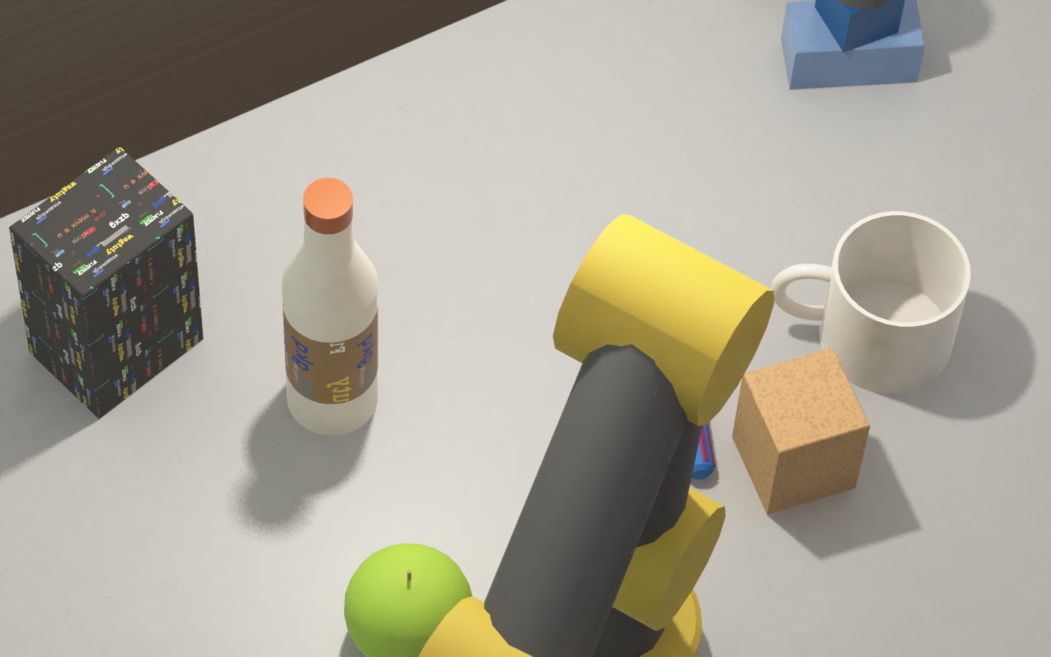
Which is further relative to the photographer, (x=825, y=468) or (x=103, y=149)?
(x=103, y=149)

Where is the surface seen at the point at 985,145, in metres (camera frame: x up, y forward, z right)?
(0.127, 2.389, 0.320)

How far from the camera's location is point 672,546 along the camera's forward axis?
2001 millimetres

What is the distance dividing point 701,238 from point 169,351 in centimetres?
37.2

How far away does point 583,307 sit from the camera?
1848 mm

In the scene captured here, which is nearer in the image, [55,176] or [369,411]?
[369,411]

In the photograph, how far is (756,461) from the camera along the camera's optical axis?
2213mm

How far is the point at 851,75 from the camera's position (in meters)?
2.400

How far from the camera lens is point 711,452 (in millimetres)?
2233

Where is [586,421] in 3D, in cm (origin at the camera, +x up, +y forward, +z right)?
(-5.0, 183.7, 3.3)

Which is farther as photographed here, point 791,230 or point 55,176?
point 55,176

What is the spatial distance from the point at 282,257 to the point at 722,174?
1.014 ft

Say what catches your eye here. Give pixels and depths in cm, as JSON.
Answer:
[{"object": "mug", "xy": [888, 300], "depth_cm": 231.3}, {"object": "block", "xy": [852, 66], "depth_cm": 239.2}]

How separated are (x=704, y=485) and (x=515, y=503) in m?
0.125

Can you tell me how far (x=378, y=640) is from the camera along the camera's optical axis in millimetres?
2107

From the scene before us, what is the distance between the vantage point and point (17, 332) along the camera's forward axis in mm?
2279

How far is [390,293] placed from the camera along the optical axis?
2.306m

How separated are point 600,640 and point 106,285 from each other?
0.377 metres
